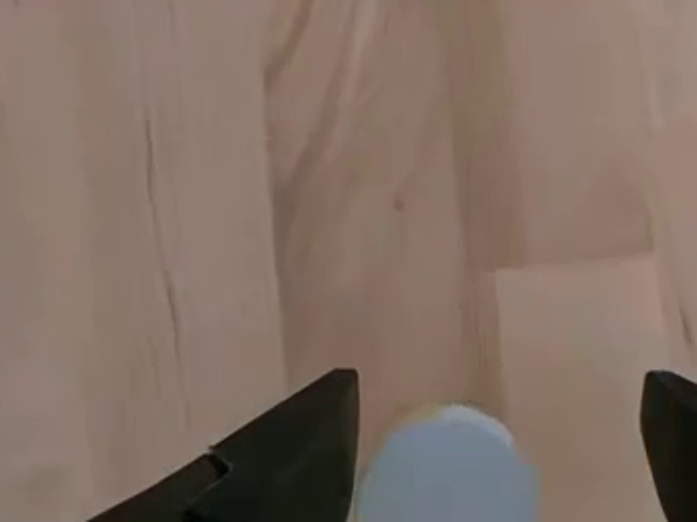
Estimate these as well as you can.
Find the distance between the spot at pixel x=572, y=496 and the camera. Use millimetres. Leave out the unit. 143
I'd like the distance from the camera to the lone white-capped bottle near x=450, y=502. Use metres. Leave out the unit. 0.086
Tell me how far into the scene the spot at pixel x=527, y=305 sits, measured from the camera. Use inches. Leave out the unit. 5.9
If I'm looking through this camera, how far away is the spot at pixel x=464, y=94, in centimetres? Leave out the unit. 16.0
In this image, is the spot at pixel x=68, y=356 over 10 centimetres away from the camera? yes
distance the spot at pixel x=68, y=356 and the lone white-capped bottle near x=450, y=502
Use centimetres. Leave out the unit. 10.7
